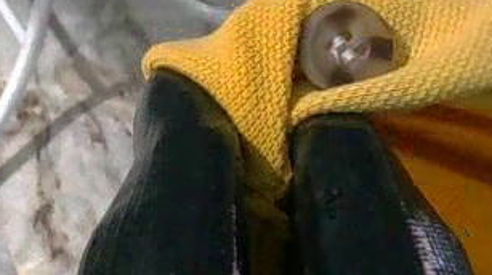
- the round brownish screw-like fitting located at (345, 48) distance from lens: 3 inches
